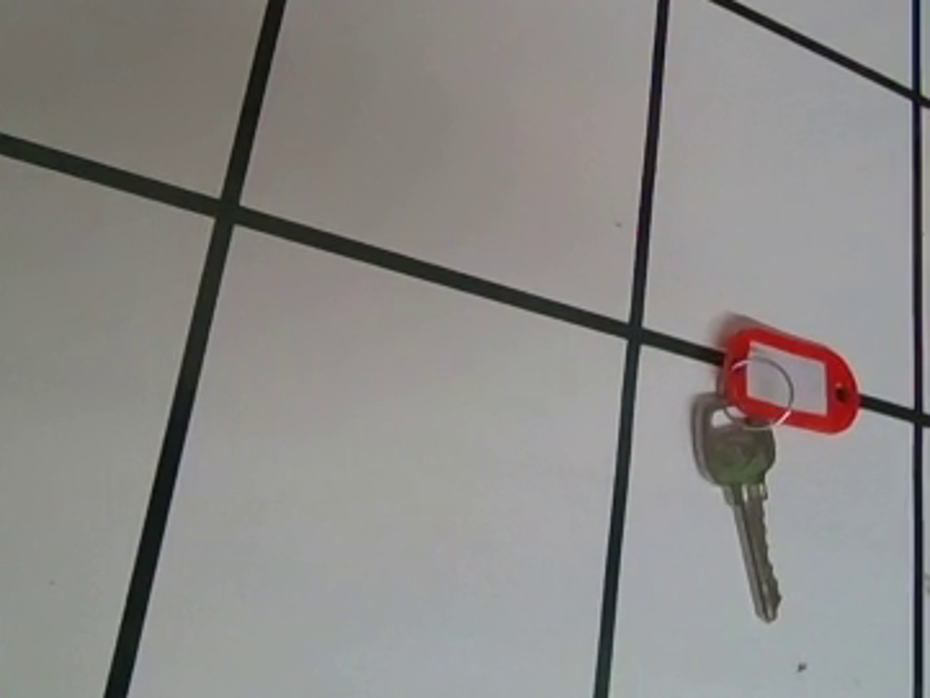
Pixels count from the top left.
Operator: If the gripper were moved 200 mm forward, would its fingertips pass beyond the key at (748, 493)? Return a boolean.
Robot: True
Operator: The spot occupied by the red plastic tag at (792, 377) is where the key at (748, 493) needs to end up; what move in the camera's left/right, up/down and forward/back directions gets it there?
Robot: 15 mm to the right, 26 mm up, 14 mm forward
